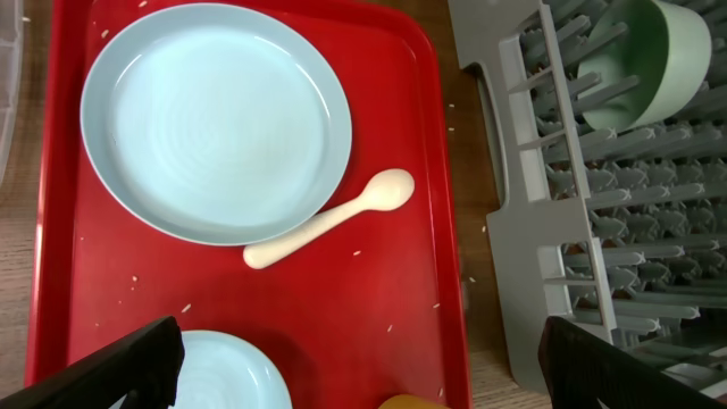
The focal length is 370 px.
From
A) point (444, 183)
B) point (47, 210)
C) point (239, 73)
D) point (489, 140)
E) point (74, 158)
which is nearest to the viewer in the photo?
point (47, 210)

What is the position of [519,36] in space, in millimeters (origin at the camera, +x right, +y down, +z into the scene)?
(136, -148, 320)

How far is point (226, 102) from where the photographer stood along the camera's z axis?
0.938 feet

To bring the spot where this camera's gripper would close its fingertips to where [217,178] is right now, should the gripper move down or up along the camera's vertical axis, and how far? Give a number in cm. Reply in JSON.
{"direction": "up", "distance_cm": 5.4}

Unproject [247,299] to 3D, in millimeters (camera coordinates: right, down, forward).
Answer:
(-86, 68, 268)

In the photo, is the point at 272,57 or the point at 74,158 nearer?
the point at 74,158

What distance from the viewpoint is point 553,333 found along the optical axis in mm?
89

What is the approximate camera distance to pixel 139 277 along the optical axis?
0.247 m

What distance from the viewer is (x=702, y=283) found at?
0.410 meters

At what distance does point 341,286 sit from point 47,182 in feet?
0.679

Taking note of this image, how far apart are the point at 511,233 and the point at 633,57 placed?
19.7 cm

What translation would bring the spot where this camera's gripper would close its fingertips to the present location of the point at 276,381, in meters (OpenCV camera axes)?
(-0.053, 0.073, 0.129)

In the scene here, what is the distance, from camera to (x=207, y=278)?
0.859 ft

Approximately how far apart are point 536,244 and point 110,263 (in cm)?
32.0

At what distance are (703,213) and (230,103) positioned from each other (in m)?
0.536

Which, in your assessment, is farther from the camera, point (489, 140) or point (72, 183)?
point (489, 140)

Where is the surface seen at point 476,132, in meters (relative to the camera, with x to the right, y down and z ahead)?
(0.114, -0.075, 0.374)

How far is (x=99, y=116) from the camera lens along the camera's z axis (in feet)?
0.804

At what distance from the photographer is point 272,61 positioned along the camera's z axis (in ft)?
0.997

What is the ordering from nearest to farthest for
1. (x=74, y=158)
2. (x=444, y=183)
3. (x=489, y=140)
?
(x=74, y=158), (x=444, y=183), (x=489, y=140)

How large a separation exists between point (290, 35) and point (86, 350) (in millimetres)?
265

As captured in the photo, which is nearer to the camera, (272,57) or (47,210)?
(47,210)

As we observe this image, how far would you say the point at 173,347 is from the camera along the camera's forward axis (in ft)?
0.300

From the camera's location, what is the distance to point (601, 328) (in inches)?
10.21

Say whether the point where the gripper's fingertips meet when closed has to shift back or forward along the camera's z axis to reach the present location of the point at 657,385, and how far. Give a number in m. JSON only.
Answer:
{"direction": "back", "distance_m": 0.034}

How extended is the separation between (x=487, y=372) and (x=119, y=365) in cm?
32.6

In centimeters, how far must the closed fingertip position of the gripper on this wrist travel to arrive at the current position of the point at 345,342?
20.6
